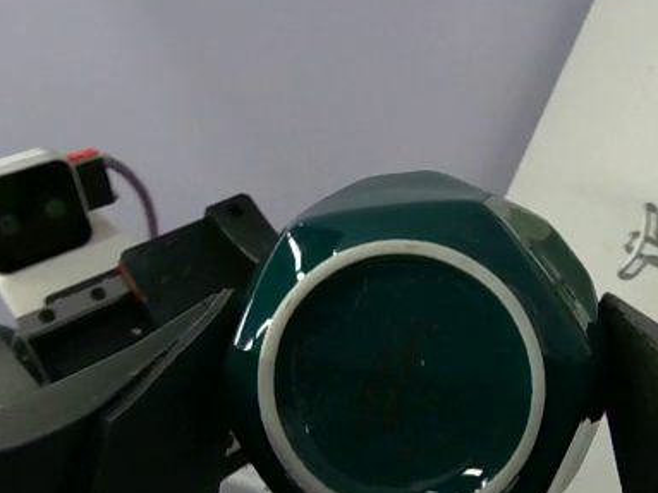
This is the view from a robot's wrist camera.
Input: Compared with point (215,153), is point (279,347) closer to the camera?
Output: Yes
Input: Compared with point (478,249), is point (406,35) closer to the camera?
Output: No
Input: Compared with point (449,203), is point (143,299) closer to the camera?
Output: No
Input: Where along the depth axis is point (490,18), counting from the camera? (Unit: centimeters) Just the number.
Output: 78.1
